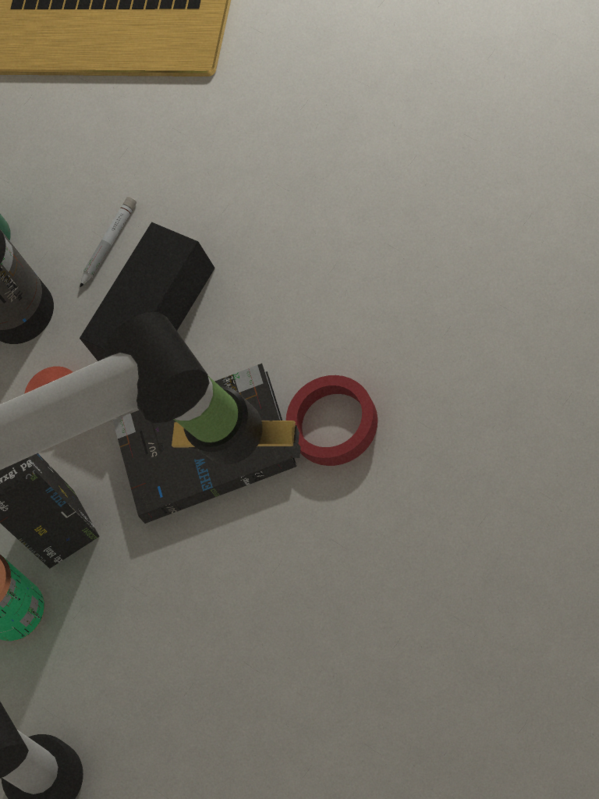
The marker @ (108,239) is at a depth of 2.49 m.
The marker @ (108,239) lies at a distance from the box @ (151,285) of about 0.14 m.
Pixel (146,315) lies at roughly 1.73 m from the camera.
